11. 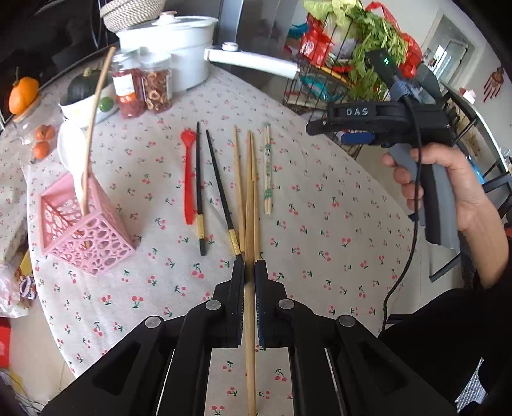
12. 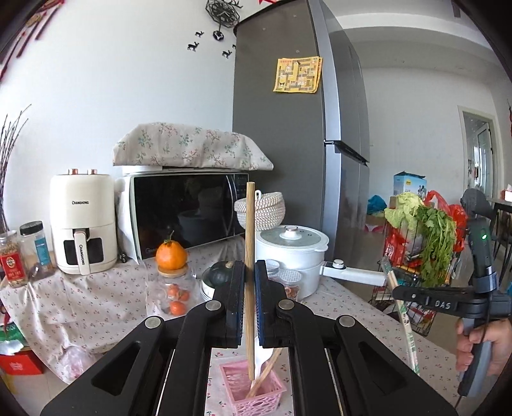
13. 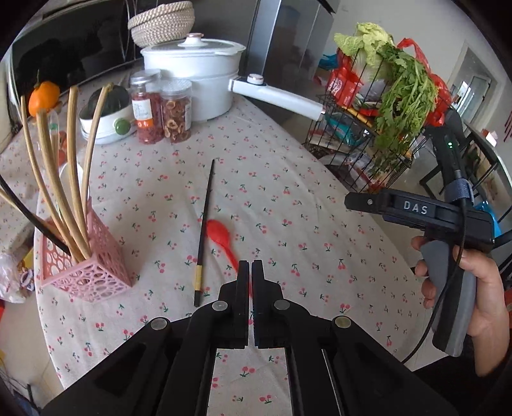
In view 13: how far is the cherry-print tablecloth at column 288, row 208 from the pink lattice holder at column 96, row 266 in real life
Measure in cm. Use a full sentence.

From the pink lattice holder at column 96, row 266 to the cherry-print tablecloth at column 288, row 208 it is 27.6 cm.

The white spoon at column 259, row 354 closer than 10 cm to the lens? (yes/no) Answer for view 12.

No

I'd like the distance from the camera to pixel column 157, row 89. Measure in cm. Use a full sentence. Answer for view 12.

The z-distance from the camera to pixel column 157, row 89 is 70.9 cm.

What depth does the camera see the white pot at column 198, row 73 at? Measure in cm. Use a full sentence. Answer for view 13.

The camera's distance to the white pot at column 198, row 73 comes out to 29.2 cm.

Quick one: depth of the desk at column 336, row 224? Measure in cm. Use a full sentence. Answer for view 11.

The depth of the desk at column 336, row 224 is 27.1 cm.

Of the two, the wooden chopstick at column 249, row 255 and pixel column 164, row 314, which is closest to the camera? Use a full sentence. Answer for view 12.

The nearer to the camera, of the wooden chopstick at column 249, row 255 and pixel column 164, row 314, is the wooden chopstick at column 249, row 255.

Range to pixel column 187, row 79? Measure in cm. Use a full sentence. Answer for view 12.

The camera is separated from pixel column 187, row 79 by 80.2 cm.

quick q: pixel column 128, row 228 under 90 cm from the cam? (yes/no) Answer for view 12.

Yes

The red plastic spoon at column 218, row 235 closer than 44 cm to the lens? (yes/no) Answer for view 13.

Yes

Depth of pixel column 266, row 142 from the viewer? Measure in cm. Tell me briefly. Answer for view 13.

The camera depth at pixel column 266, row 142 is 40.9 cm.

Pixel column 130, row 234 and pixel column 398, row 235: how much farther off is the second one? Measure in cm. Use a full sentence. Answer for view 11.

Pixel column 398, row 235 is farther from the camera than pixel column 130, row 234 by 6.1 cm.

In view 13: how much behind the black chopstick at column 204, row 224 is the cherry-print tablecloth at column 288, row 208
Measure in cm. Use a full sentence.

The front-to-back separation from the black chopstick at column 204, row 224 back to the cherry-print tablecloth at column 288, row 208 is 4.3 cm.

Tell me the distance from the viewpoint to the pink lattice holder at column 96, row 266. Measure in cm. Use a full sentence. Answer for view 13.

The range from the camera to the pink lattice holder at column 96, row 266 is 13.1 cm.

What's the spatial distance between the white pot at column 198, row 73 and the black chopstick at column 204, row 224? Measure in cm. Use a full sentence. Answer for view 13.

Between the white pot at column 198, row 73 and the black chopstick at column 204, row 224, the distance is 28.4 cm.

